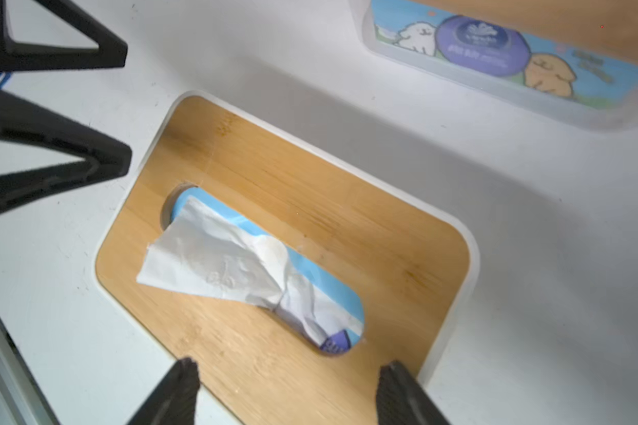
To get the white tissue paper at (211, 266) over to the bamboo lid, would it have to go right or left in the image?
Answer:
Right.
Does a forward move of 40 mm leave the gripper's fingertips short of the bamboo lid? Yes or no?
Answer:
Yes.
